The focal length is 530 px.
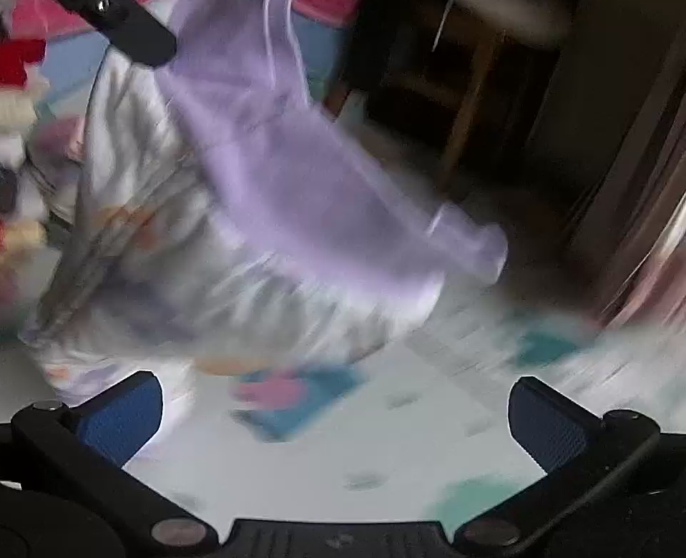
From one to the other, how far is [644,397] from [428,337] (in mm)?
420

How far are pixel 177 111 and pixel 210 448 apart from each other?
0.45 meters

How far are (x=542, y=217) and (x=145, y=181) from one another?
1168mm

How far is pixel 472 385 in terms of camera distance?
2.411ft

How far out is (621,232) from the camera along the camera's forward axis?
92.6 cm

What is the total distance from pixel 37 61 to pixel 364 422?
59.3cm

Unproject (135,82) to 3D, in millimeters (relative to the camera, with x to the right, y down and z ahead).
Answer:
(-78, -73, 181)

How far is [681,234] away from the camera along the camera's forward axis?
0.76 meters

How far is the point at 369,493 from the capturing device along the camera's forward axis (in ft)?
1.81

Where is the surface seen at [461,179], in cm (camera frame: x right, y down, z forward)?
(29.6, -24.7, 130.0)

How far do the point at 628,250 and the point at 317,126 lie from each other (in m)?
0.70

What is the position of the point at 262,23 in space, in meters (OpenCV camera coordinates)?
(-0.028, -0.089, 0.170)

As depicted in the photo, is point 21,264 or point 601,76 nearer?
point 21,264

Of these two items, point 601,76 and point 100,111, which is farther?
point 601,76

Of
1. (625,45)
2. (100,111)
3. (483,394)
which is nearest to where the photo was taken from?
(100,111)

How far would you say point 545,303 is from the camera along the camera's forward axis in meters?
0.97

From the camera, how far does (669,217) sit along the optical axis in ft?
2.20

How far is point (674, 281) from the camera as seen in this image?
81.6cm

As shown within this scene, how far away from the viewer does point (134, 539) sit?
2.23 inches

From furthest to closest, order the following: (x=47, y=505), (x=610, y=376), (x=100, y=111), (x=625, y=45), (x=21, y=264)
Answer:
1. (x=625, y=45)
2. (x=610, y=376)
3. (x=21, y=264)
4. (x=100, y=111)
5. (x=47, y=505)

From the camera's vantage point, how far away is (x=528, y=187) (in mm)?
1322

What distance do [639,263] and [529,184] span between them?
2.205ft
